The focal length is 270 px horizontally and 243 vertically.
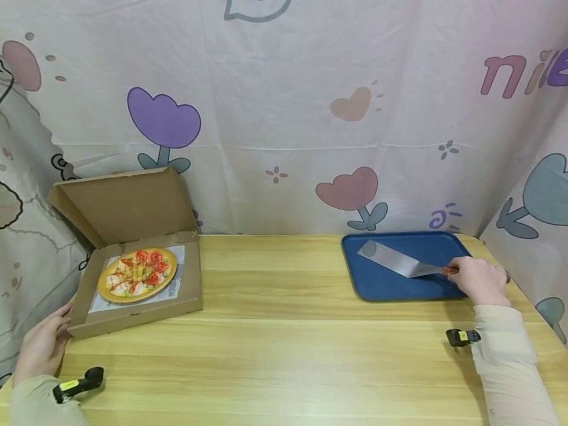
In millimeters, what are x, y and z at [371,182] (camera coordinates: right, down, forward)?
(209, -80, 655)

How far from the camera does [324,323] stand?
0.543 metres

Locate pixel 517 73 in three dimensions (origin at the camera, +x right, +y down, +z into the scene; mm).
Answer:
(400, -266, 471)

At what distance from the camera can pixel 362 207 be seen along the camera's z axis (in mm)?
707

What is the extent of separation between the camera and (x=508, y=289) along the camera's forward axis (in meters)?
0.599

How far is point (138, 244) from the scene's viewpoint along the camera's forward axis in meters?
0.741

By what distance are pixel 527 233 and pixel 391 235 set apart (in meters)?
0.289

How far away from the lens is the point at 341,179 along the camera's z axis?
63.9cm

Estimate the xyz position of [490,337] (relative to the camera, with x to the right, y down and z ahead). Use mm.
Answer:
(315, 212, 422)

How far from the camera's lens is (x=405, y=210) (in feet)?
2.358

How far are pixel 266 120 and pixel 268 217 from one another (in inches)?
11.36

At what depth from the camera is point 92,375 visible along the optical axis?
44.5cm

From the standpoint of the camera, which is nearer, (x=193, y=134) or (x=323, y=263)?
(x=193, y=134)

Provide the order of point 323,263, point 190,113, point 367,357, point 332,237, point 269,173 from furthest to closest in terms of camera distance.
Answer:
point 332,237 → point 323,263 → point 269,173 → point 190,113 → point 367,357

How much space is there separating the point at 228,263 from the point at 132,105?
42.9 centimetres

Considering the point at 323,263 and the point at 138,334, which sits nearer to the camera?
the point at 138,334

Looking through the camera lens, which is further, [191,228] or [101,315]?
[191,228]

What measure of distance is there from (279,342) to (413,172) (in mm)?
505

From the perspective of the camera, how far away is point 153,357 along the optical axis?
19.93 inches

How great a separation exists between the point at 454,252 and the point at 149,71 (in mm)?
795

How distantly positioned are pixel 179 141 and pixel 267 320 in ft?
1.485

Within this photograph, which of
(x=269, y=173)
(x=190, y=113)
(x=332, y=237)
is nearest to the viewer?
(x=190, y=113)

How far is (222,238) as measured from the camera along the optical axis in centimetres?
75.6
